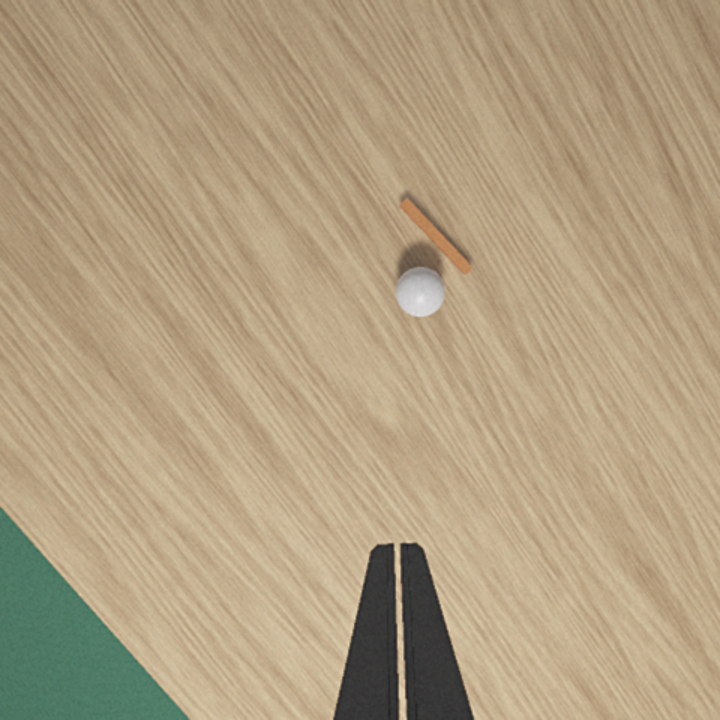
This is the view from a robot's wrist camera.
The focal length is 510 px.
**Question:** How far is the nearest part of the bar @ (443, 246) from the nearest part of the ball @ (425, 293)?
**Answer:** about 1.9 cm

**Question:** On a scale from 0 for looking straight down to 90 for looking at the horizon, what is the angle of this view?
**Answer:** about 10°

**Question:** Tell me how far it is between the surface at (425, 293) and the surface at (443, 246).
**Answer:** about 5.0 cm

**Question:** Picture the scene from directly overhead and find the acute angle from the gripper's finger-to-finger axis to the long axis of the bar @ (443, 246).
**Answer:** about 47°

